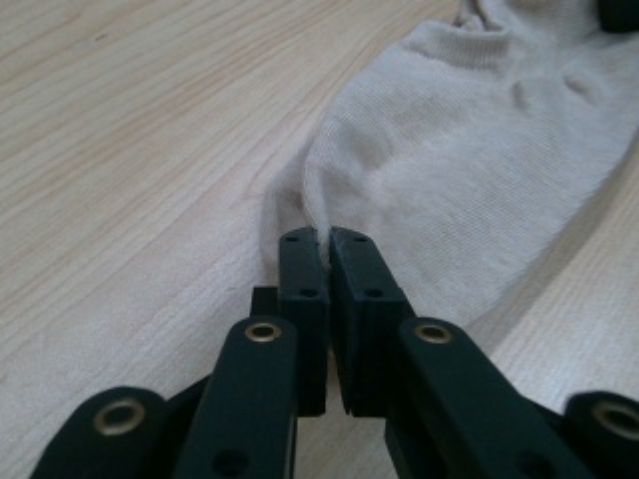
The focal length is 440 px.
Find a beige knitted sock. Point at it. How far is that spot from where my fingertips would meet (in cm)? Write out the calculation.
Where the fingertips would meet: pixel (316, 268), depth ~ 11.4 cm
Beige knitted sock: pixel (478, 132), depth ~ 14.7 cm
Forward = object depth - fingertip depth = 14.7 - 11.4 = 3.3 cm
Right of the fingertips ~ 5.8 cm
Down from the fingertips ~ -4.4 cm
Straight-line distance = sqrt(forward**2 + right**2 + down**2) = sqrt(3.3**2 + 5.8**2 + (-4.4)**2) = 8.0 cm
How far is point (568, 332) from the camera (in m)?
0.127
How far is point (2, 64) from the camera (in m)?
0.181
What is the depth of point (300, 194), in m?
0.129
